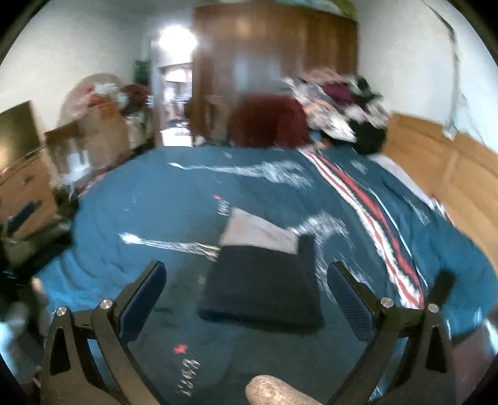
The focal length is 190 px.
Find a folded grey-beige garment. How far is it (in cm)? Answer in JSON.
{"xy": [258, 232], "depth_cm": 54.8}
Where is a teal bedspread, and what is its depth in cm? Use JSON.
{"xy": [155, 212], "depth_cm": 62.2}
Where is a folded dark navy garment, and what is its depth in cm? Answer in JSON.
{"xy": [264, 283], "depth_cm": 40.0}
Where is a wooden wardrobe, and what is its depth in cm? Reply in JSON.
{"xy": [274, 62], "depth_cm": 157.1}
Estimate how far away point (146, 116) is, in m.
1.895
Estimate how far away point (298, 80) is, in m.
1.573
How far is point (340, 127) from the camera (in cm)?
129.4
